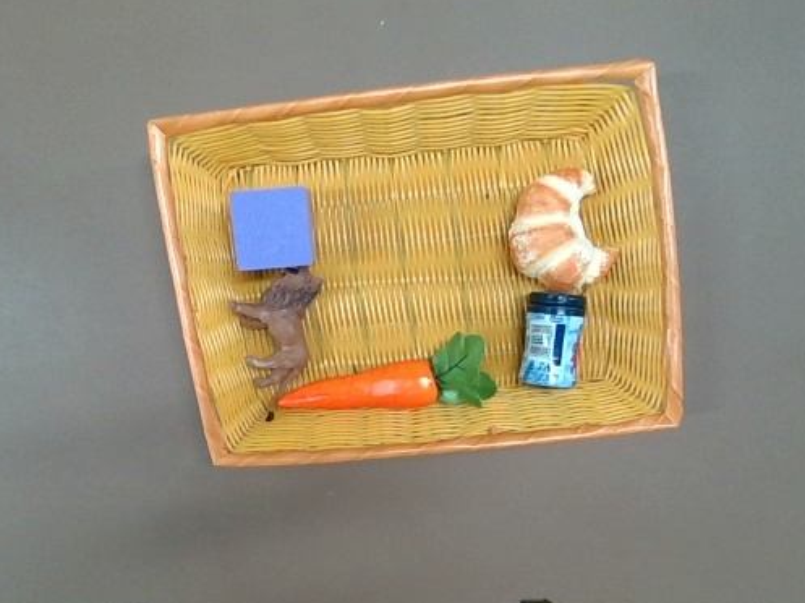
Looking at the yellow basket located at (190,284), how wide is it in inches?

15.4

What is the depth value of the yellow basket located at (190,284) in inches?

19.8

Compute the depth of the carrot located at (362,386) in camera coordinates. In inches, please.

21.5

